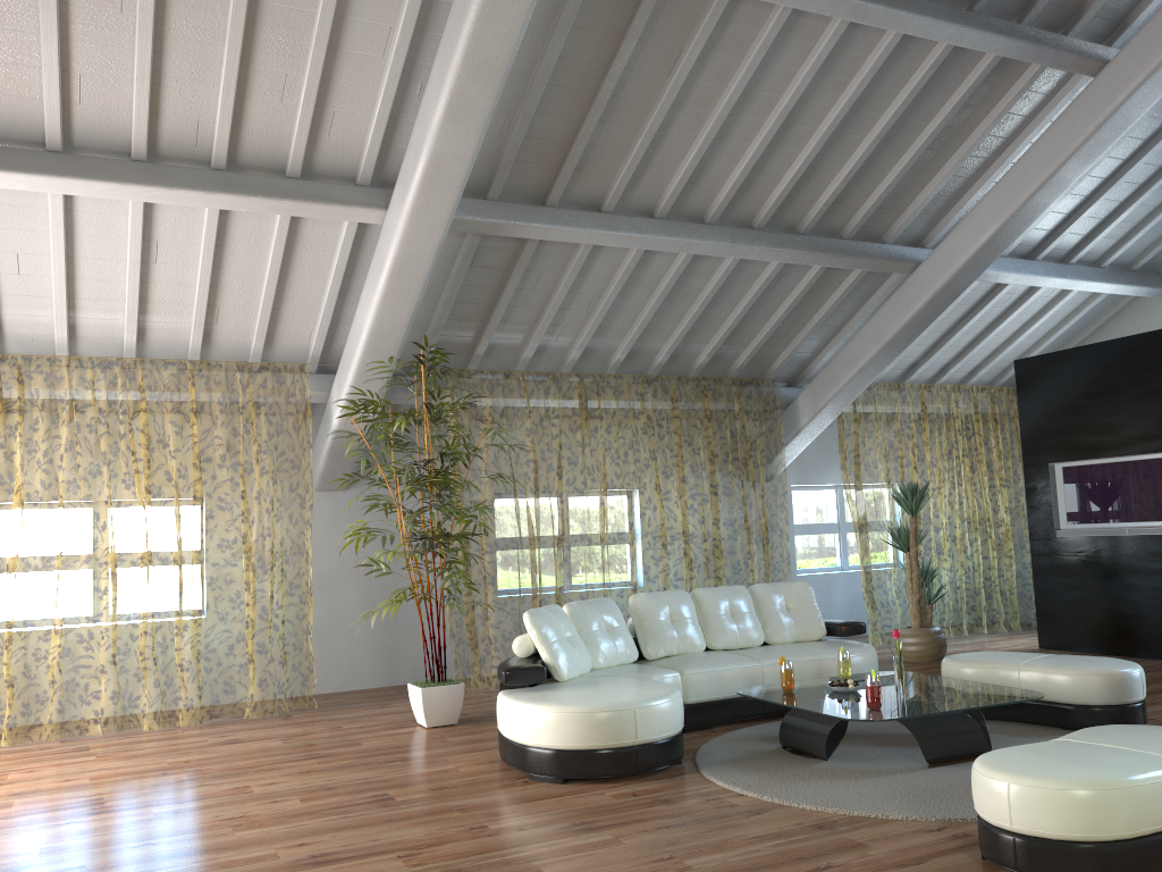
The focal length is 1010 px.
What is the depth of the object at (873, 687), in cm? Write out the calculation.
Endpoints: (873, 669), (875, 710)
Actual size ≈ 19.5 cm
Size in pixels = √((875 - 873)² + (710 - 669)²) = 41 px
Distance from the camera = focal length × actual size / size in pixels = 1010 × 19.5 / 41 = 480.4 cm
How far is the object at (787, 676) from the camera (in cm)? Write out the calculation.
Endpoints: (783, 655), (787, 692)
Actual size ≈ 20.0 cm
Size in pixels = √((787 - 783)² + (692 - 655)²) = 37 px
Distance from the camera = focal length × actual size / size in pixels = 1010 × 20.0 / 37 = 545.9 cm
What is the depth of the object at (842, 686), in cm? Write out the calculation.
Endpoints: (827, 686), (865, 686)
Actual size ≈ 19.9 cm
Size in pixels = 865 - 827 = 38 px
Distance from the camera = focal length × actual size / size in pixels = 1010 × 19.9 / 38 = 528.9 cm
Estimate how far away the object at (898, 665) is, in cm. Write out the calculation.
Endpoints: (896, 628), (900, 693)
Actual size ≈ 34.0 cm
Size in pixels = √((900 - 896)² + (693 - 628)²) = 65 px
Distance from the camera = focal length × actual size / size in pixels = 1010 × 34.0 / 65 = 528.3 cm
